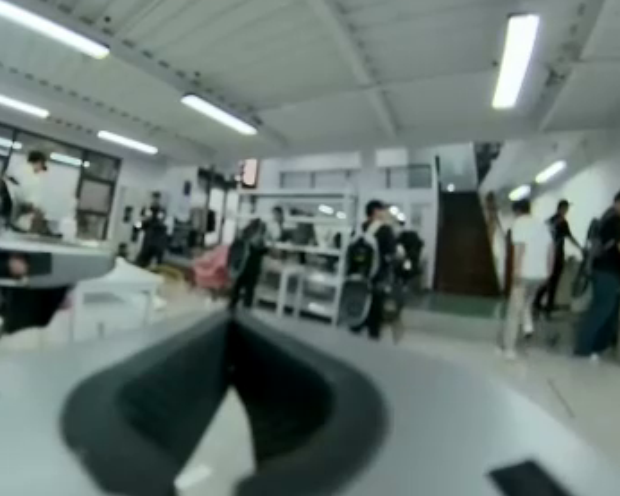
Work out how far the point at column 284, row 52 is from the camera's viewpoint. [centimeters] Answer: 216.9 centimeters
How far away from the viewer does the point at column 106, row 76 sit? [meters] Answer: 2.250 meters
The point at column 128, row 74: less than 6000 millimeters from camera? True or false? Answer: true
